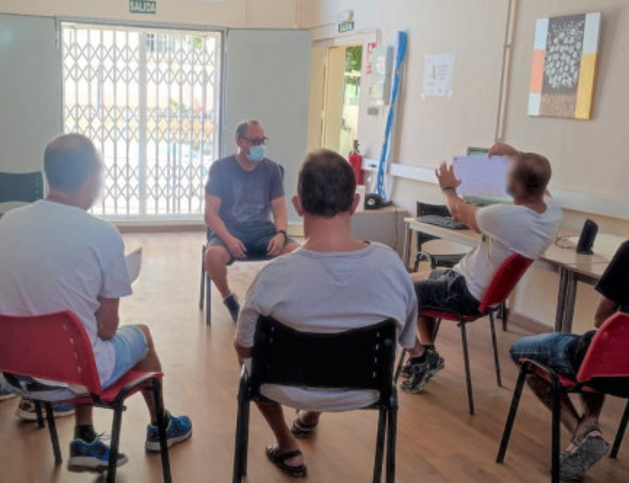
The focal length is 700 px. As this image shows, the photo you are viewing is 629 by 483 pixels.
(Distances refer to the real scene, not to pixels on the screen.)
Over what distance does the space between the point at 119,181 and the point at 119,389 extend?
18.3 ft

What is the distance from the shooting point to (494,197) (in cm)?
410

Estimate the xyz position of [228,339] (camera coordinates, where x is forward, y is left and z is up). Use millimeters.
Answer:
(3966, 489, -560)

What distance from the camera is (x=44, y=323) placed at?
1867 millimetres

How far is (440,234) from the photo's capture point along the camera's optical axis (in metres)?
4.11

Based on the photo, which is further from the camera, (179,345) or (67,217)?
(179,345)

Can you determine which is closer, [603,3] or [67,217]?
[67,217]

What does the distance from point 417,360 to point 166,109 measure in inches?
194

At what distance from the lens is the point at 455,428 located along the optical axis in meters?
2.96

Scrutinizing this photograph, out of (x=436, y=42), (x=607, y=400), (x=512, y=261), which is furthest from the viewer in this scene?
(x=436, y=42)

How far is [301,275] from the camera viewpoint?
1946 mm

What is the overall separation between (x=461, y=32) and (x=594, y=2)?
1281 millimetres

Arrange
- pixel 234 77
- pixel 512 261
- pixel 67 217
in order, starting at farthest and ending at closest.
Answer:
pixel 234 77 → pixel 512 261 → pixel 67 217

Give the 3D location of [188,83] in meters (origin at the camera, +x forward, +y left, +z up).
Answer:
(7.45, 1.35, 1.67)

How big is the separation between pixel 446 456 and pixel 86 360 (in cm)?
149

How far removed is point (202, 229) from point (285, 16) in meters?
2.47

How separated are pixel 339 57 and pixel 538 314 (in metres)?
4.27

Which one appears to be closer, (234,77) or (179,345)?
(179,345)

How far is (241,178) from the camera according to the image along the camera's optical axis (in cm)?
422

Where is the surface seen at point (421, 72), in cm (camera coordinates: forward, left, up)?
(572, -87, 137)

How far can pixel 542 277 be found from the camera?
14.6ft

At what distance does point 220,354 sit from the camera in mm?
3718

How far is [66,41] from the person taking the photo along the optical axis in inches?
274
